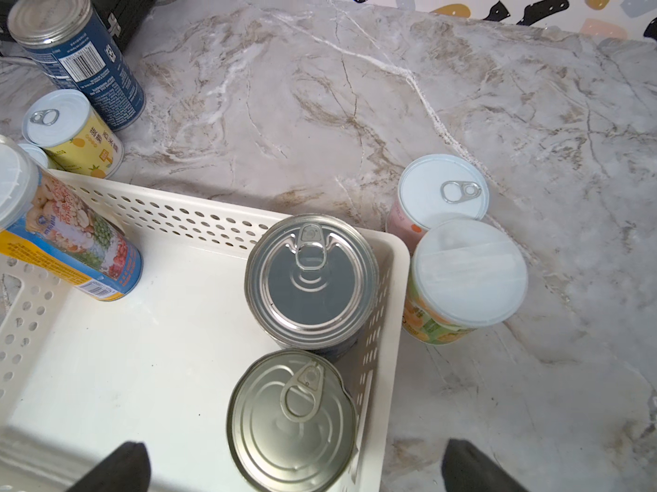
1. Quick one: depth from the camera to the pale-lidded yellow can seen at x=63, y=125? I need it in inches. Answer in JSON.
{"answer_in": 13.1}
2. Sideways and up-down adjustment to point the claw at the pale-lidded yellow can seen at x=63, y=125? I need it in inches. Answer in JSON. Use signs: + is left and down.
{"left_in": 9.9, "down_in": -2.9}
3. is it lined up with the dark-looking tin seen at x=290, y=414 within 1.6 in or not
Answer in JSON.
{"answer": false}
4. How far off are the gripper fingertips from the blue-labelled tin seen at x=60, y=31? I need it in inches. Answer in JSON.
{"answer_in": 16.4}
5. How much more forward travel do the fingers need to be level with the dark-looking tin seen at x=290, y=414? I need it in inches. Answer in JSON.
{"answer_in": 2.5}
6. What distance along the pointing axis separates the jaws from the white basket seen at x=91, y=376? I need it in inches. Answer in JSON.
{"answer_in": 6.6}
